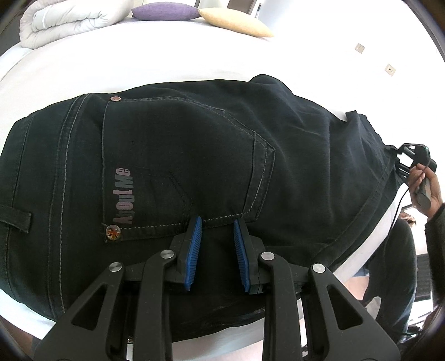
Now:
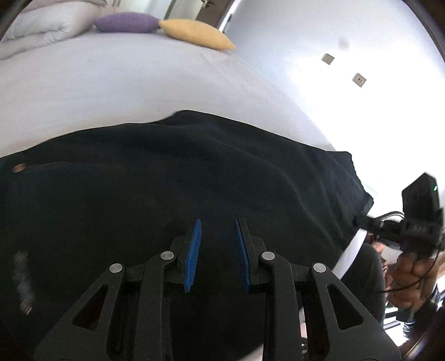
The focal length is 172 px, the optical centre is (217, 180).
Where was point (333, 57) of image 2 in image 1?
[364, 47]
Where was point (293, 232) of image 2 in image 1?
[356, 192]
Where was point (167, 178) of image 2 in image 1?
[260, 130]
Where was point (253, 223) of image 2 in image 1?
[330, 177]
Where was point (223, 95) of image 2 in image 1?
[278, 75]
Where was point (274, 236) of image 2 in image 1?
[345, 191]
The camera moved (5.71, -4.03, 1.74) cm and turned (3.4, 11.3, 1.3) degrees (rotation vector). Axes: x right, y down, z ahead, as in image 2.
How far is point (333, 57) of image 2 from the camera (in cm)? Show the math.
Same point in image 1: (364, 47)
Lens distortion: too large to triangulate
Depth: about 88.1 cm
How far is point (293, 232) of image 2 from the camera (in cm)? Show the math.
Same point in image 1: (356, 192)
Lens distortion: too large to triangulate
Depth: about 18.7 cm
